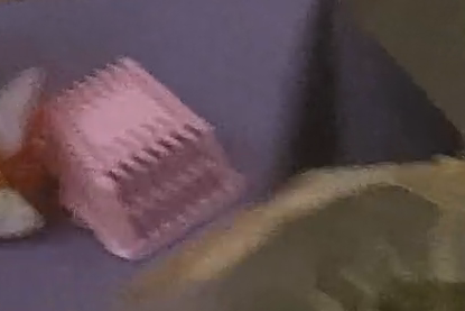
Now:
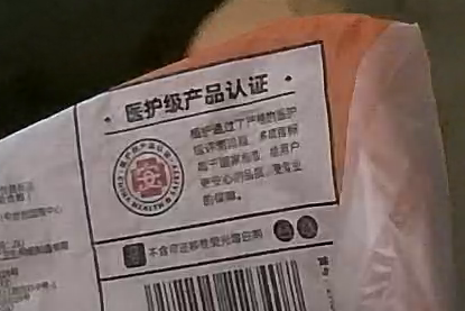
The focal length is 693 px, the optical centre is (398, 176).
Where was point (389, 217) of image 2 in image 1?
moved
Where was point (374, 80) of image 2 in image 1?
moved
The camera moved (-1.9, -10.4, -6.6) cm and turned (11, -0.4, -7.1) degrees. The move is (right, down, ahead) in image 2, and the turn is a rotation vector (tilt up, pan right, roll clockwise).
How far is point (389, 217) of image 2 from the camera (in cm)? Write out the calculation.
In image 1: it moved, so can't triangulate
Depth by eye ≈ 10.6 cm
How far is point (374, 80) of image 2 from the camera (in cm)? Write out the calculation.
In image 1: it moved, so can't triangulate
Depth by eye ≈ 11.5 cm
